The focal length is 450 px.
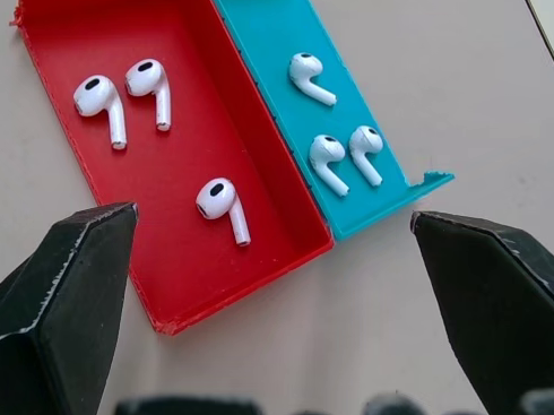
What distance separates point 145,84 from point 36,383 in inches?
5.80

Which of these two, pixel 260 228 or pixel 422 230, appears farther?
pixel 260 228

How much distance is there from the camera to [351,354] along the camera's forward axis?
0.202 m

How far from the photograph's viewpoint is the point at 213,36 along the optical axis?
0.629 ft

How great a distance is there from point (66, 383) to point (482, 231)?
0.234 ft

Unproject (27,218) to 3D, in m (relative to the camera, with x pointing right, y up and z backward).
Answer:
(-0.095, -0.004, -0.165)

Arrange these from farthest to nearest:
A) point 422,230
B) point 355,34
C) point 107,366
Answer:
point 355,34
point 422,230
point 107,366

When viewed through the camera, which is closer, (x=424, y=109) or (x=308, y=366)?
(x=308, y=366)

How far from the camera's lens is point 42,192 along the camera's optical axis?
16.9 centimetres

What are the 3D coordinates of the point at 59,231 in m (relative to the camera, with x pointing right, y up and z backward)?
(-0.036, -0.004, -0.072)

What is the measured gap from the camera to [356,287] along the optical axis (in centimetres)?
21.1

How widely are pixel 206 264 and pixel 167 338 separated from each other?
1.29 inches

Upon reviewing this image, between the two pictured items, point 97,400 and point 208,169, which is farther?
point 208,169

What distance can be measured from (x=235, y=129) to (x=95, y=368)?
0.145 metres

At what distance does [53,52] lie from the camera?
0.595 feet

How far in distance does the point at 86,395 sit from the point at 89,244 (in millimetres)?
24

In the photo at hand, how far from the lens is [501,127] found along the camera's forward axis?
0.275 m

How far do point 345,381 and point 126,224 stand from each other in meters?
0.138

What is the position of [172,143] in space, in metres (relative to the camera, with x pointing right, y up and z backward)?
(-0.045, 0.028, -0.192)

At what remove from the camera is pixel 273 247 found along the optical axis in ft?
0.648

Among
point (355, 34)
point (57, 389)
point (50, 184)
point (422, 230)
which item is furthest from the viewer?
point (355, 34)

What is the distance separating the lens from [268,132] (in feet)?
0.606

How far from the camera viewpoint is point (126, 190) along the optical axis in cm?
17.9
